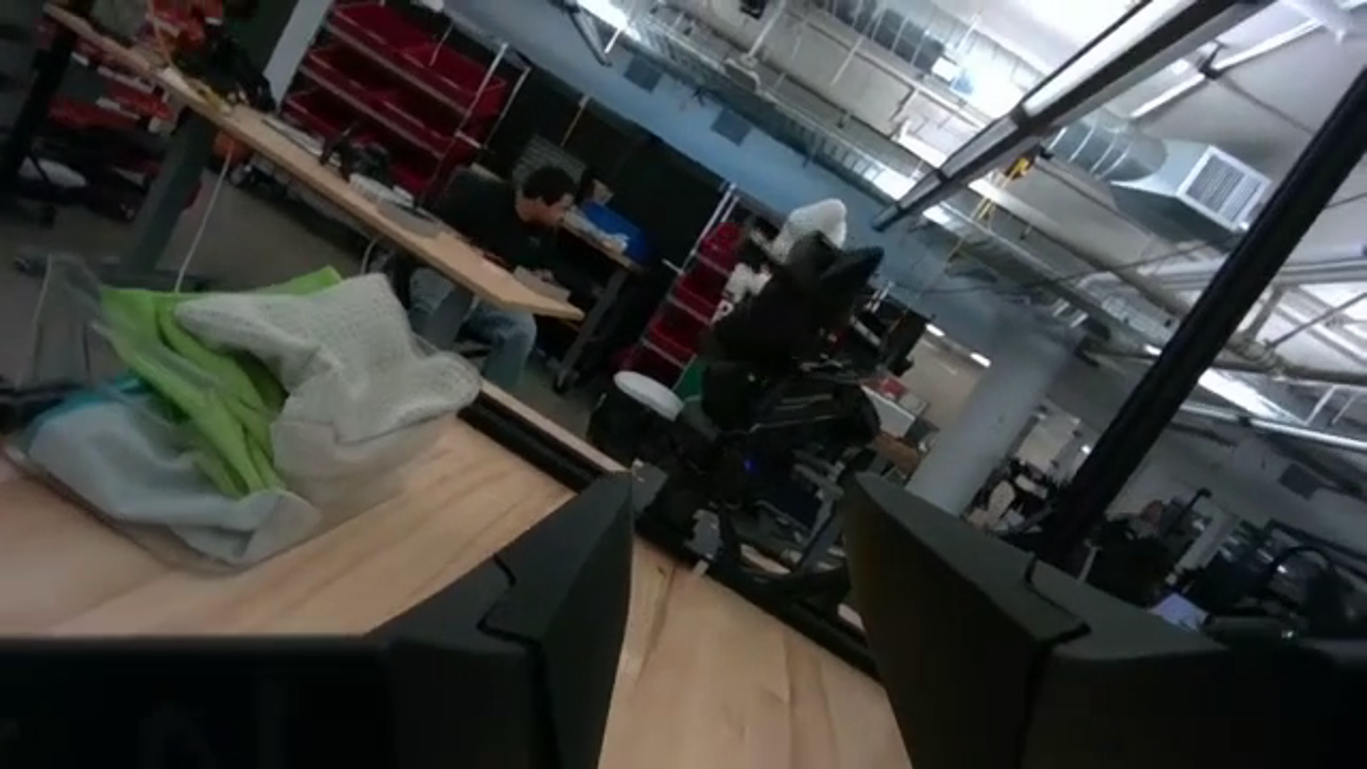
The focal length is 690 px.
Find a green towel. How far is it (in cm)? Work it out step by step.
Location: (225, 413)
Edge pixels: (142, 292), (283, 485)
Size in pixels = √((283 - 142)² + (485 - 292)²) = 239 px
Real size ≈ 14.2 cm
Distance from the camera = focal length × real size / size in pixels = 690 × 14.2 / 239 = 41.0 cm
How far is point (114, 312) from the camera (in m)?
0.391
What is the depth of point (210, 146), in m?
2.602
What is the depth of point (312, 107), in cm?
438.3
